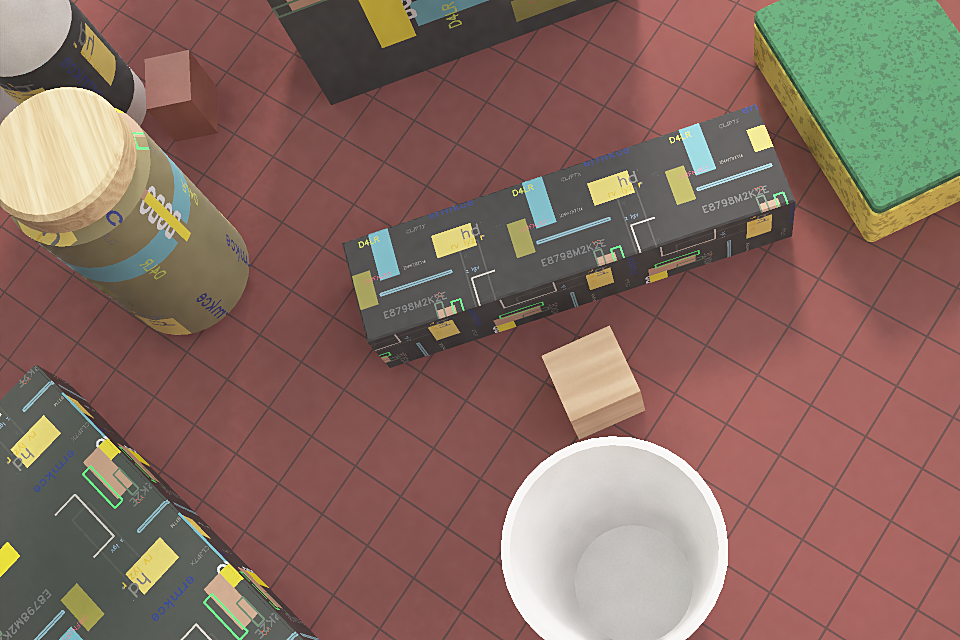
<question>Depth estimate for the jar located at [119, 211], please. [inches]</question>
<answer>19.1</answer>
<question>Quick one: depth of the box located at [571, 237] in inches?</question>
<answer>21.0</answer>
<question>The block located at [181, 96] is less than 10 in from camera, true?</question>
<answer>no</answer>
